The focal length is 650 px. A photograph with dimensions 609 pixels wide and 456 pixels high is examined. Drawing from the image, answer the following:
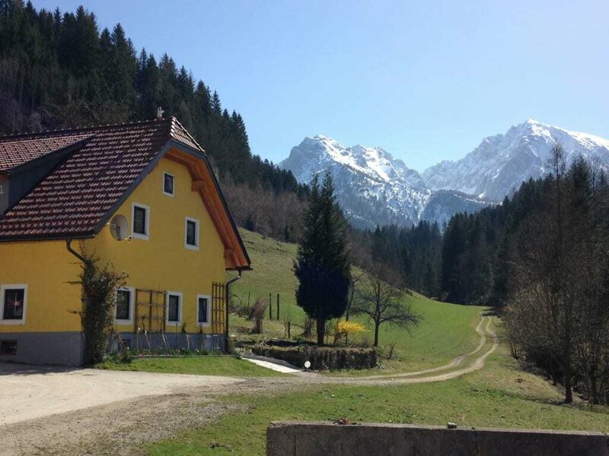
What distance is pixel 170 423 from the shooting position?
10.5m

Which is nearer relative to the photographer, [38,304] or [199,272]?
[38,304]

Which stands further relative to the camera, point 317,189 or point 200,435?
point 317,189

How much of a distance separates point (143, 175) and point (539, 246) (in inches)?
784

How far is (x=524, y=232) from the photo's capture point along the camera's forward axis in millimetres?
74562

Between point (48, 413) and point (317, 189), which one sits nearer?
point (48, 413)

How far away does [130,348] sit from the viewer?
76.0ft

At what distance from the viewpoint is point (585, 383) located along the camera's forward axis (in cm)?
3058

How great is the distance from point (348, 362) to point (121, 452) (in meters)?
25.7

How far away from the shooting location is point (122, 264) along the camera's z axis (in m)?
23.2

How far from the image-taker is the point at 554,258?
2944 centimetres

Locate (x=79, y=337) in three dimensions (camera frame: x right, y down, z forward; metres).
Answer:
(-7.19, 3.49, 20.86)

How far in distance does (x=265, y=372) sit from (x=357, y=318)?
36.9 metres

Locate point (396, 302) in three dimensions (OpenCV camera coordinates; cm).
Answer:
(747, 604, 5312)

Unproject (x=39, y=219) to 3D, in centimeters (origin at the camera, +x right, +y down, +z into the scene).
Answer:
(-900, -30, 2220)

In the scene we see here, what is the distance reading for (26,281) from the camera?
21.8 m

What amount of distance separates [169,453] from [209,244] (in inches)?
816

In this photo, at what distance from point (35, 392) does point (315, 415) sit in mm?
6416

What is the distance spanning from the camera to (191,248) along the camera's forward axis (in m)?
27.6

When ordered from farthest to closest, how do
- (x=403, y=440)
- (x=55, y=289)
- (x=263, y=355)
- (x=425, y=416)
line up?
(x=263, y=355) > (x=55, y=289) > (x=425, y=416) > (x=403, y=440)

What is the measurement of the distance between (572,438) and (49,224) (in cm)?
1891

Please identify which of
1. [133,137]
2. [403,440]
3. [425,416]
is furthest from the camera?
[133,137]

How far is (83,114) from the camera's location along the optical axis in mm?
70750
